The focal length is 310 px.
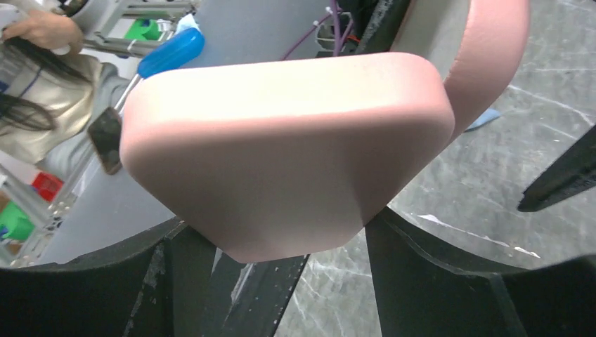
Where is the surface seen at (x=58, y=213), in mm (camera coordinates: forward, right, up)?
(609, -494, -93)

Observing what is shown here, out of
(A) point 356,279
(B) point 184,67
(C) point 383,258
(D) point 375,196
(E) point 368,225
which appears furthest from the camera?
(B) point 184,67

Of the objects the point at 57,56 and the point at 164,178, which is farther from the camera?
the point at 57,56

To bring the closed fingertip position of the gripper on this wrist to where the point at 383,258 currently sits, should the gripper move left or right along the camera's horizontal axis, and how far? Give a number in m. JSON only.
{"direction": "right", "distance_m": 0.035}

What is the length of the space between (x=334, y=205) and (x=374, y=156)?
29 mm

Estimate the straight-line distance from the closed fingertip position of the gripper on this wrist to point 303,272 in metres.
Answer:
0.24

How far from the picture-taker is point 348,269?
0.35 m

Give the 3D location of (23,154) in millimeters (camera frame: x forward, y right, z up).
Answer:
(782, -725, 32)

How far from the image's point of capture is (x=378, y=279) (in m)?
0.12

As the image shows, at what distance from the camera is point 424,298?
0.246ft

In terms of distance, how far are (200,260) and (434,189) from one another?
298 millimetres

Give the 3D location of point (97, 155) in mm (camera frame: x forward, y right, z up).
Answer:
(619, -422, 24)

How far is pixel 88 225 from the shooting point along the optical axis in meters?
0.56

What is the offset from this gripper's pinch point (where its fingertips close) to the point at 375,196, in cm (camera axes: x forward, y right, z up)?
(-5.9, 2.7, 1.0)

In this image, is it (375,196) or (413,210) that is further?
(413,210)

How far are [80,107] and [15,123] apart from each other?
0.14 metres

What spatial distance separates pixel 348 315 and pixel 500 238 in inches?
6.91

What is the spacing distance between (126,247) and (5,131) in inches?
37.94

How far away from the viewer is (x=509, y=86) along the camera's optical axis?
359mm

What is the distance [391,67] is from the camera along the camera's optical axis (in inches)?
2.22

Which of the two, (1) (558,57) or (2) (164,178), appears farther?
(1) (558,57)

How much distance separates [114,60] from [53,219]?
1.564 feet

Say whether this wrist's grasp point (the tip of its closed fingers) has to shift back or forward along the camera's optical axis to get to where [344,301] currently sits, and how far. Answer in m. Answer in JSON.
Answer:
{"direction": "forward", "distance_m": 0.189}

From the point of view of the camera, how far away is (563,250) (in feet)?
0.92

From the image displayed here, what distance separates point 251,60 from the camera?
1.824ft

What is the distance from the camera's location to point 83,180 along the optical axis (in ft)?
2.06

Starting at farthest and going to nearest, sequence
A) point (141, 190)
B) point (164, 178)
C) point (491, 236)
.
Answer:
1. point (141, 190)
2. point (491, 236)
3. point (164, 178)
